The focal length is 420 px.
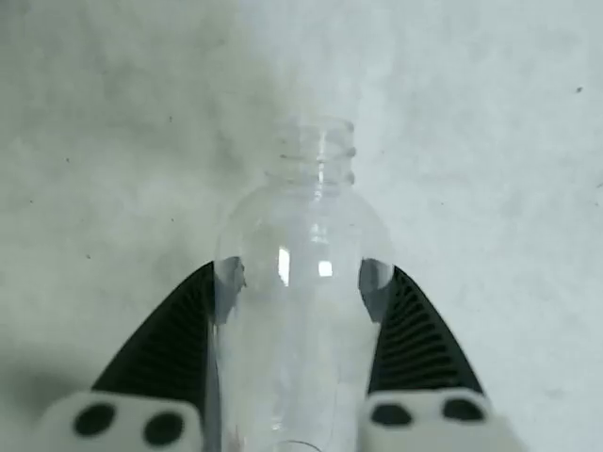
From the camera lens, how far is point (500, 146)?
6.18 inches

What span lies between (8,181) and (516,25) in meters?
0.195

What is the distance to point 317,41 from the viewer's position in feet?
0.473

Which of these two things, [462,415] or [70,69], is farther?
[70,69]

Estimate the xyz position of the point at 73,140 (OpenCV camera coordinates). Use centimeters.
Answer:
(-8.9, -3.2, 16.0)

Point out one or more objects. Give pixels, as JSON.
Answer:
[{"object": "clear uncapped bottle", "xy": [301, 227]}]

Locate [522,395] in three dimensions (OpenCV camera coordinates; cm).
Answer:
(10.2, 8.2, 20.5)

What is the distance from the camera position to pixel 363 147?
15.8cm

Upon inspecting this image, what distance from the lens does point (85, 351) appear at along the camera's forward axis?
0.659ft

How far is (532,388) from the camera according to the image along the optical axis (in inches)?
8.00

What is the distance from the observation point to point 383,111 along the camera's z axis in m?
0.153

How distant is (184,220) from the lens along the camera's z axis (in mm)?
172

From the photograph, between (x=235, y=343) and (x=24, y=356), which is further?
(x=24, y=356)

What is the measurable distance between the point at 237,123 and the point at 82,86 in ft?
0.184

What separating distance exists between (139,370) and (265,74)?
105 mm

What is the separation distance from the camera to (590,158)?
0.158 meters

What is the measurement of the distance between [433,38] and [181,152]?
0.098m
